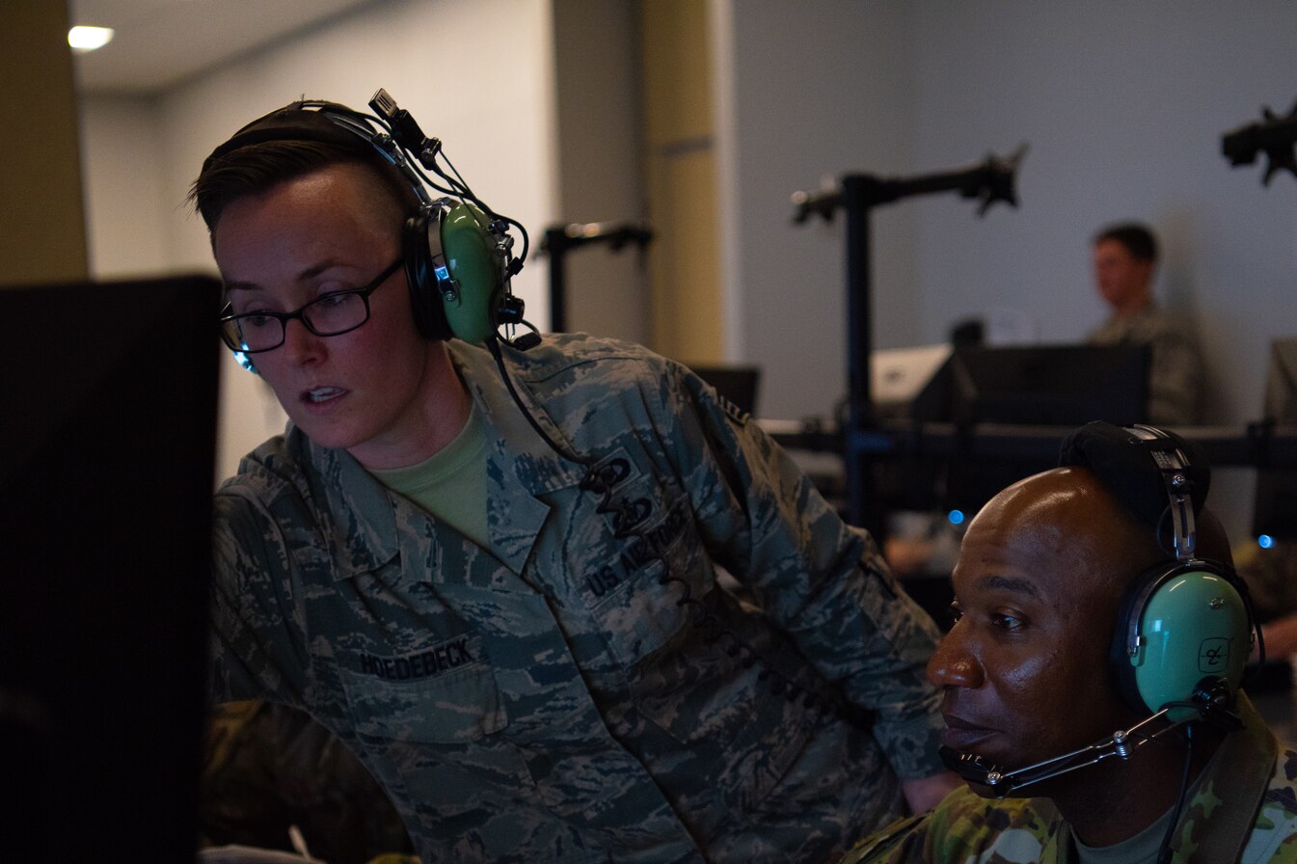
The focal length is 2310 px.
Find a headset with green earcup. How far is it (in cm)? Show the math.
Pixel: (434, 231)
Edges: (310, 100), (519, 320)
Apparent size = √((519 − 310)² + (320 − 100)²) = 303 px
Real size ≈ 23.4 cm
Distance from the camera = focal length × real size / apparent size = 2310 × 23.4 / 303 = 178.4 cm
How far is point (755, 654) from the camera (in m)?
2.014
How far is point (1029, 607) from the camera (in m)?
1.589
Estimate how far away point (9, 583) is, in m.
1.131
